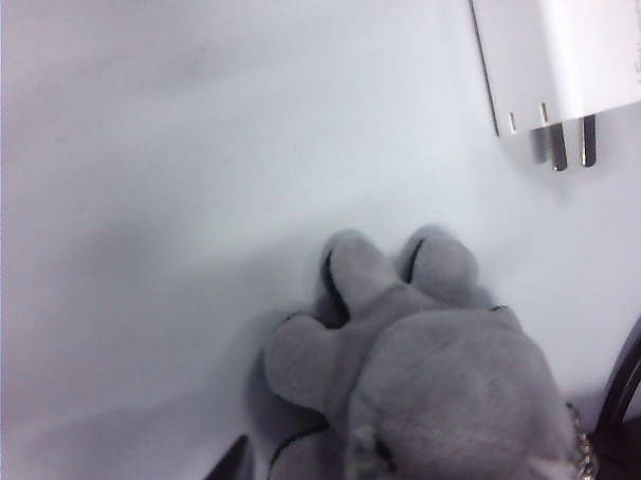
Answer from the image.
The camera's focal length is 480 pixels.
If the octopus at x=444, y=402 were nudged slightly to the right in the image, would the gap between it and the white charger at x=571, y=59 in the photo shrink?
Yes
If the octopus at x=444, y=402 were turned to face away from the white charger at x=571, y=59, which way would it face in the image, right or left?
Left
